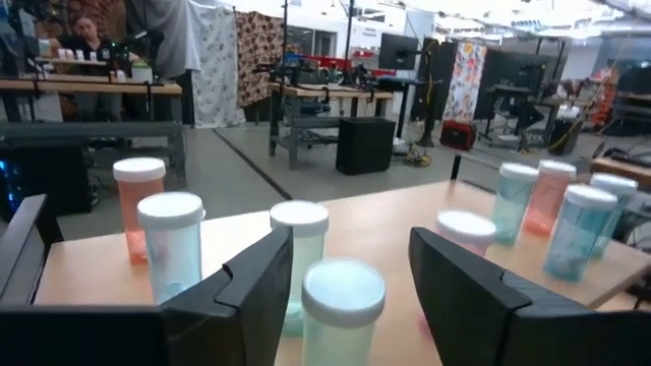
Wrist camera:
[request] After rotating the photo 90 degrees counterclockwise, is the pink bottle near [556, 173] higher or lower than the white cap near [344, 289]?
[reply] Higher.
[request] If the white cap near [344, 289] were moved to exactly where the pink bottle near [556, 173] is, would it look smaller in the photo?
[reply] Yes.
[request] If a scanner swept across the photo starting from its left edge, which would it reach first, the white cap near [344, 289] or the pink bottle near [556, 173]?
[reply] The white cap.
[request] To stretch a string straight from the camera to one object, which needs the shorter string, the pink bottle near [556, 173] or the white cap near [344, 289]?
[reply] The white cap.
